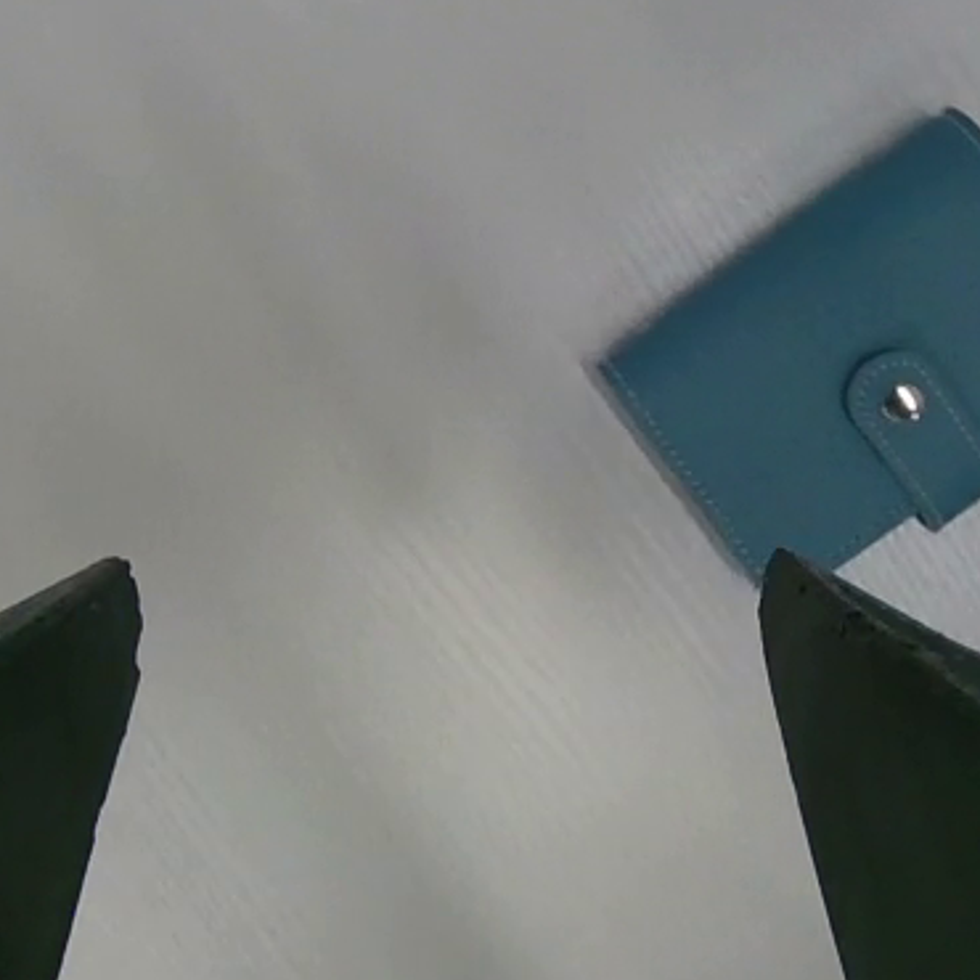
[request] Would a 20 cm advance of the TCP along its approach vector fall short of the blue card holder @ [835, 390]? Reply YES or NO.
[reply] NO
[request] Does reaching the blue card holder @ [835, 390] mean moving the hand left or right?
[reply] Right.
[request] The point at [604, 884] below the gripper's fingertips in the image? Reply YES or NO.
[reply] YES.
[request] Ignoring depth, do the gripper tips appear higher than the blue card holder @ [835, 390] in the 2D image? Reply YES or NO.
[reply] NO.
